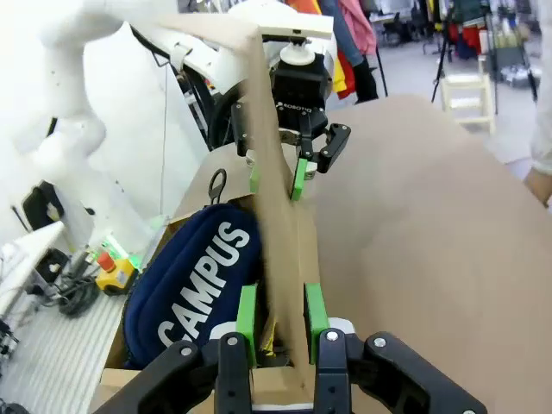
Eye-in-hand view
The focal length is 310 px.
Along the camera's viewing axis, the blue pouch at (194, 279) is 28 cm out.
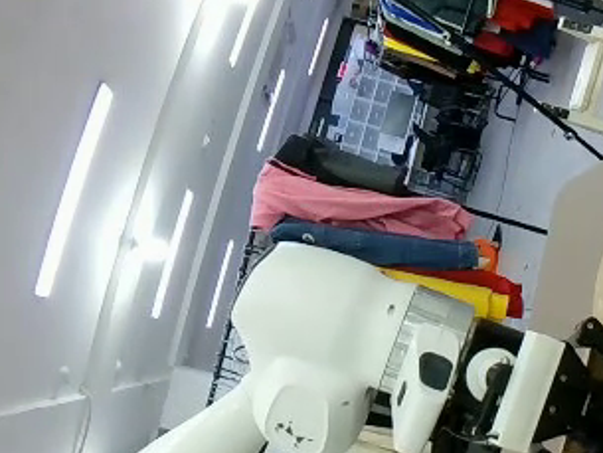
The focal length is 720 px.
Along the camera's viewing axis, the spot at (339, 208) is 217 cm out.
